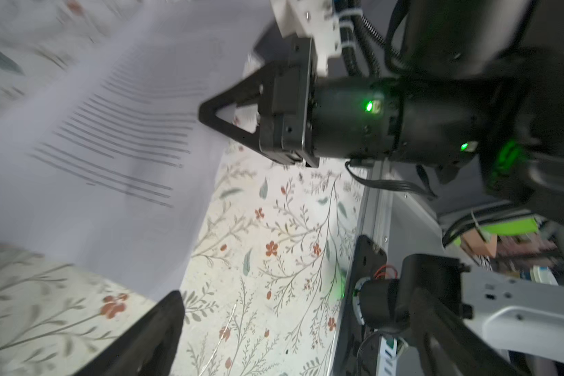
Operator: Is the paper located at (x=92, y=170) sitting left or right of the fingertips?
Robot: left
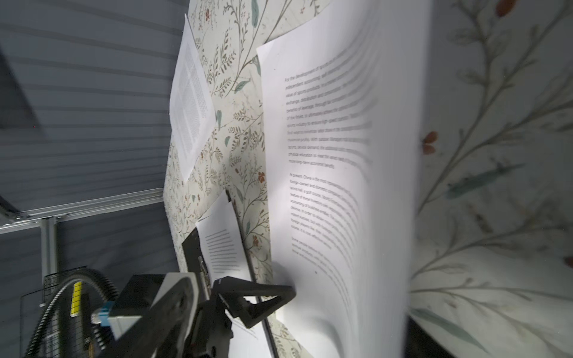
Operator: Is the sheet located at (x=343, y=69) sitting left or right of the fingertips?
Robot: right
